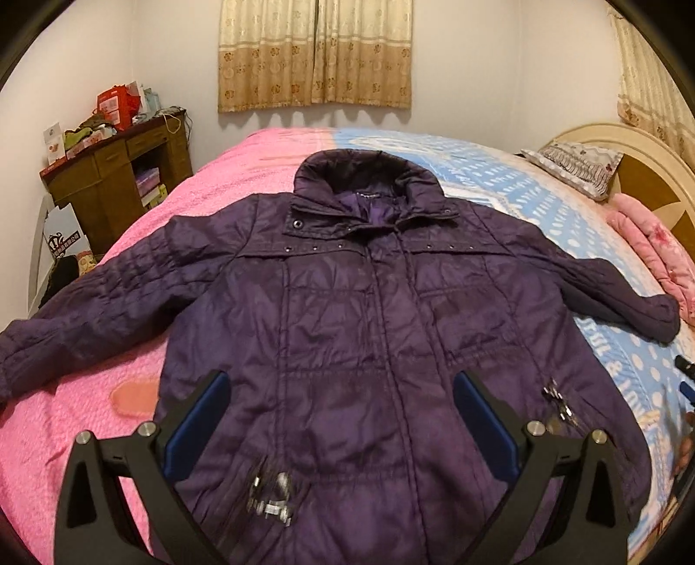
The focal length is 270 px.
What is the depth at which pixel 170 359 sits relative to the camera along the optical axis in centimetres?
17.1

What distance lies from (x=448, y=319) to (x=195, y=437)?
19.8 centimetres

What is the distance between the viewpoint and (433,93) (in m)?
1.555

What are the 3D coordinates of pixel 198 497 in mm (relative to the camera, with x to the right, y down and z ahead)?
(-81, 114, 105)

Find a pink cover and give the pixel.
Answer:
(78,417)

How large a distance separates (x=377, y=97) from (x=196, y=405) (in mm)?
2188

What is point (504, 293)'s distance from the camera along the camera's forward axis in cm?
22.5

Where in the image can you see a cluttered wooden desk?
(117, 182)

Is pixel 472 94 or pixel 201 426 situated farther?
pixel 472 94

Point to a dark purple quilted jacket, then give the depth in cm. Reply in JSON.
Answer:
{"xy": [347, 313], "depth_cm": 21.0}

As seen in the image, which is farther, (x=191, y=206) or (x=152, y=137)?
(x=152, y=137)

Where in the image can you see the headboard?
(630, 143)

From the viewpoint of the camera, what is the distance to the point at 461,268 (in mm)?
257

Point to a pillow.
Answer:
[573,167]

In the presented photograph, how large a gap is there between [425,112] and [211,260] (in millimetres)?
2201

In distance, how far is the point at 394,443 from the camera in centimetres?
13.7

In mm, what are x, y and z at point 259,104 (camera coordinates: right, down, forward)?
(-612, -1482, 1565)

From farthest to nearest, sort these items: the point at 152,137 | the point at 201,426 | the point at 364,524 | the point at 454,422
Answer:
the point at 152,137 → the point at 454,422 → the point at 364,524 → the point at 201,426

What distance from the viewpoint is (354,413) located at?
152 millimetres

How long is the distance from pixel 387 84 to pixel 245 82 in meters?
1.069

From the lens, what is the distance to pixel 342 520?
0.339ft

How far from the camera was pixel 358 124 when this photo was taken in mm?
1762
